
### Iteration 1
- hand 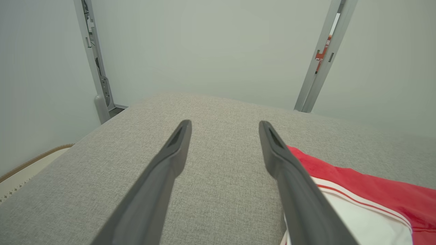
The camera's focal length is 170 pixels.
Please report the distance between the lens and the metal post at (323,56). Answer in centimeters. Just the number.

62.5

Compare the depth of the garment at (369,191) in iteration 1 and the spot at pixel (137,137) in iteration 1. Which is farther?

spot at pixel (137,137) in iteration 1

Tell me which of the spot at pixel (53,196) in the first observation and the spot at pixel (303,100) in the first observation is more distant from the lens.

spot at pixel (303,100) in the first observation


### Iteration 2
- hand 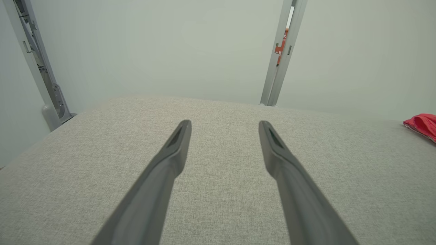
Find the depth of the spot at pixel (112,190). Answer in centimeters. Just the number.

20.9

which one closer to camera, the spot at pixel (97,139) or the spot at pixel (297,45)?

spot at pixel (97,139)

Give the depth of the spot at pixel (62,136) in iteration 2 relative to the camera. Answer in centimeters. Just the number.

29.4

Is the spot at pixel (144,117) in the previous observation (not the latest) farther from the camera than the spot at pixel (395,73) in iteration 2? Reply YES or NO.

NO

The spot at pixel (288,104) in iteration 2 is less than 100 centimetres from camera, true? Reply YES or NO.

YES

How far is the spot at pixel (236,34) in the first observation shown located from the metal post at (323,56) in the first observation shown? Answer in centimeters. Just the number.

34.5

